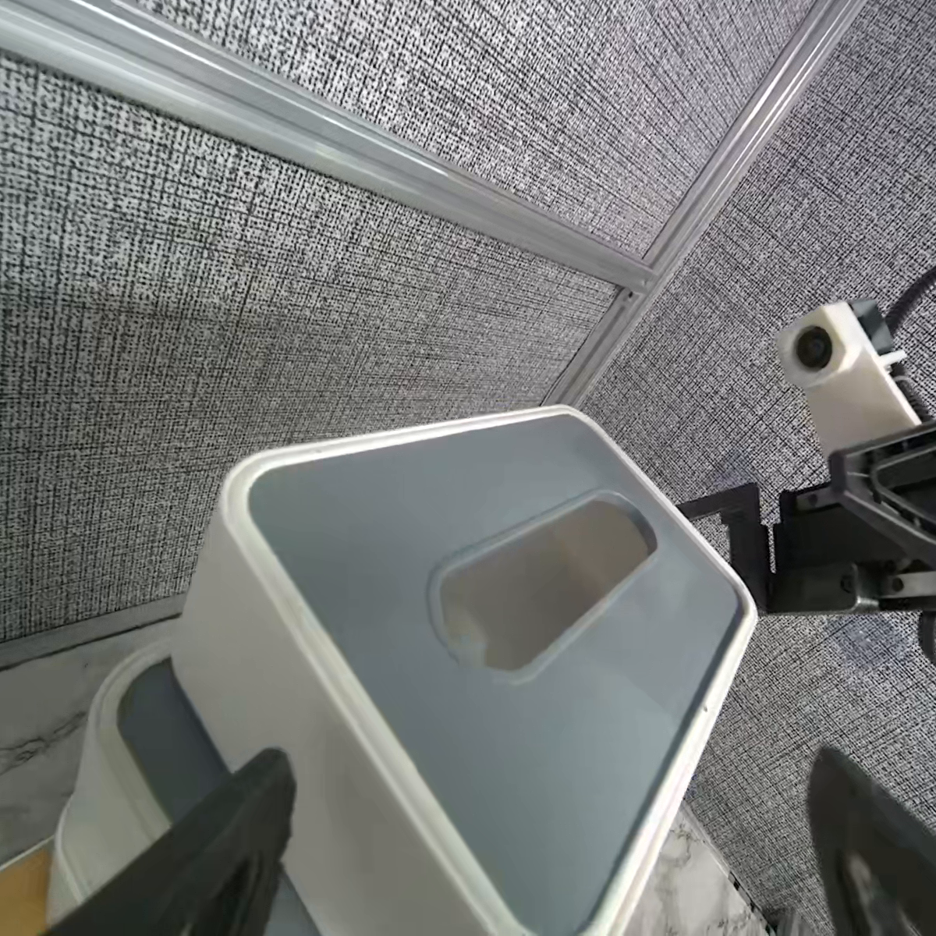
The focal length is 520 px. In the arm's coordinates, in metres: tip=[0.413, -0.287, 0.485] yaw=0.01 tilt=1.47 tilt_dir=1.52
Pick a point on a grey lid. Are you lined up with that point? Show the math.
Grey lid: pixel (540, 749)
Where the gripper would land if lowered vertically: (494, 813)
Gap right in the picture: about 0.010 m
Gap up in the picture: about 0.015 m
Picture right, in the arm's axes = (cos(yaw), sin(yaw)) = (cos(0.01), sin(0.01)) = (1.000, 0.010)
Picture up, in the arm's axes = (-sin(yaw), cos(yaw)) = (-0.010, 1.000)
Move = gap right * picture right + gap up * picture up = 0.010 * (1.000, 0.010) + 0.015 * (-0.010, 1.000) = (0.010, 0.015) m
Target = tip + move = (0.413, -0.287) + (0.010, 0.015) = (0.423, -0.272) m
Distance to move = sqrt(0.010^2 + 0.015^2) = 0.018 m
Lined up (within 0.02 m)? 0.018 < 0.02, so yes
